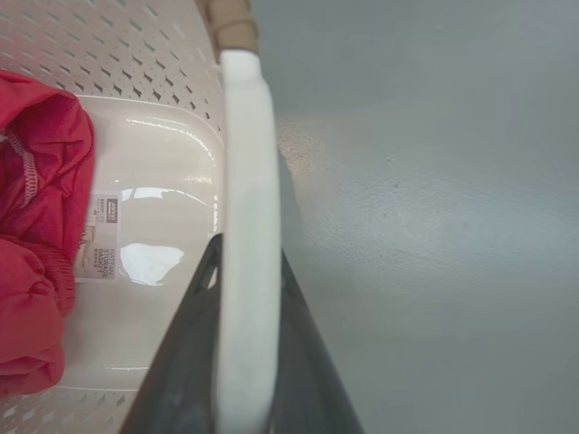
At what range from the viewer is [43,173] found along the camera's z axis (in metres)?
0.171

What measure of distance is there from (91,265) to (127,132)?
0.076 meters

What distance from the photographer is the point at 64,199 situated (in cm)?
17.8

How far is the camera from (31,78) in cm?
15.8

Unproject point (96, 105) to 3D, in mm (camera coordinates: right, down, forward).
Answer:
(-99, -58, 178)

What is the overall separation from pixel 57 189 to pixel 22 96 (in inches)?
1.84

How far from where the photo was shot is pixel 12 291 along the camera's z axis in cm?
14.1

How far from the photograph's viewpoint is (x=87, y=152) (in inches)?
7.29

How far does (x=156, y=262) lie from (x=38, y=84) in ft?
0.335

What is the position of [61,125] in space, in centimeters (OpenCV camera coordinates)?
(-11.2, -4.5, 16.8)

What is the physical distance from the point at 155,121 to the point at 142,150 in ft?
0.056

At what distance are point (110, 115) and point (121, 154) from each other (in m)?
0.021

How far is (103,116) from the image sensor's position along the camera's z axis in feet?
0.599

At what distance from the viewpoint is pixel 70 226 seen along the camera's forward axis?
0.178 meters

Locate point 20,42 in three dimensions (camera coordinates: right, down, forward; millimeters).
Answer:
(-110, -72, 138)

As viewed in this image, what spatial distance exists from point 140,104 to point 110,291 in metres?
0.102

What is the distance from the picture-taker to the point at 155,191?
0.192 meters

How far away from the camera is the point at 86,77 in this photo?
16.1 cm
